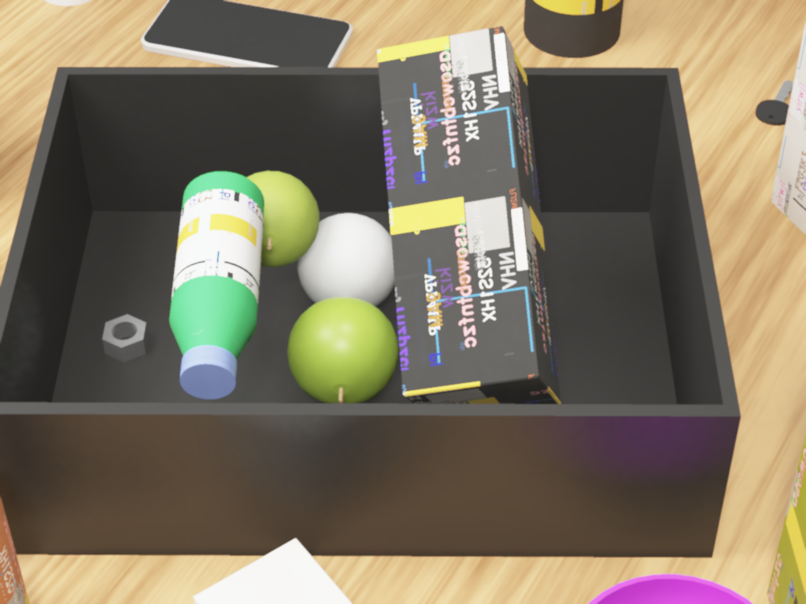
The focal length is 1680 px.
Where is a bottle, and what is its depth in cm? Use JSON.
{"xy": [216, 280], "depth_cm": 92.4}
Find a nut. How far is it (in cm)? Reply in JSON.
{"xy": [124, 330], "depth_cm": 106.8}
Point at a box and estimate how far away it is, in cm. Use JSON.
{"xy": [466, 223], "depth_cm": 90.7}
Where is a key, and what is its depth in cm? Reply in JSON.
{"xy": [775, 107], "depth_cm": 123.8}
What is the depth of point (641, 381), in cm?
104.2
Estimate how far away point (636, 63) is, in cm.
128.3
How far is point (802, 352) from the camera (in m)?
1.063
